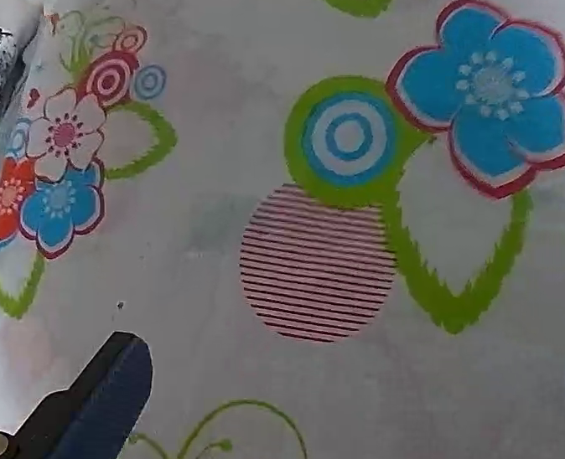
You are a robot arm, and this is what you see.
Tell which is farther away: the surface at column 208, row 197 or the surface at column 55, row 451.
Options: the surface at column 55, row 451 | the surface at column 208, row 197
the surface at column 208, row 197
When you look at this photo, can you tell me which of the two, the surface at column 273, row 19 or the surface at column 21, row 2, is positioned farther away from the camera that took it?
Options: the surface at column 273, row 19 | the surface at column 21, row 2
the surface at column 21, row 2
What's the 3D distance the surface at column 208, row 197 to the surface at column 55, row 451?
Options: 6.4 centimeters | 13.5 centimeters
13.5 centimeters
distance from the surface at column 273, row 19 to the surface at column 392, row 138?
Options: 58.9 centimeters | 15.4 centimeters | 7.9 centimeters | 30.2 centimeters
7.9 centimeters
